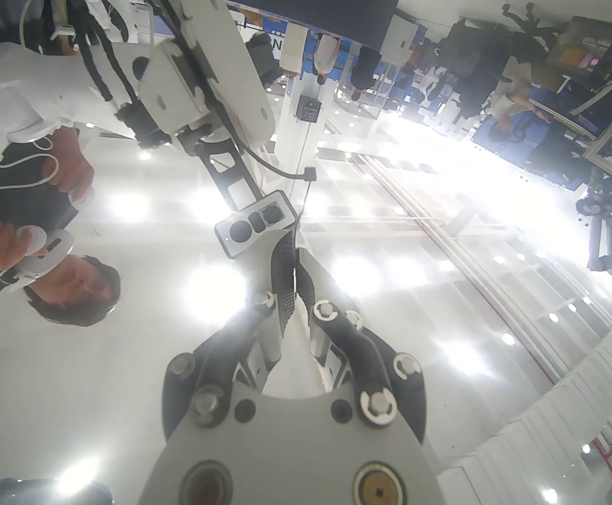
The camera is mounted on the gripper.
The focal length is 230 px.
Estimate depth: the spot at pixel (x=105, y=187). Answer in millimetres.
4784 mm.
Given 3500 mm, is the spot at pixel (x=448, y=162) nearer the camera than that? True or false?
False.
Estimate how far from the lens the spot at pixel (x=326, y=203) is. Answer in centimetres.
671.9 cm.
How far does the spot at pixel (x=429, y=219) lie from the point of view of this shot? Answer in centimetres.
613.1 cm.
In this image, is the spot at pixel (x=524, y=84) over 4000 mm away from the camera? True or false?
False.
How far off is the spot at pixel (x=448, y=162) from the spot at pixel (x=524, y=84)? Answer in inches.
179.1 in.
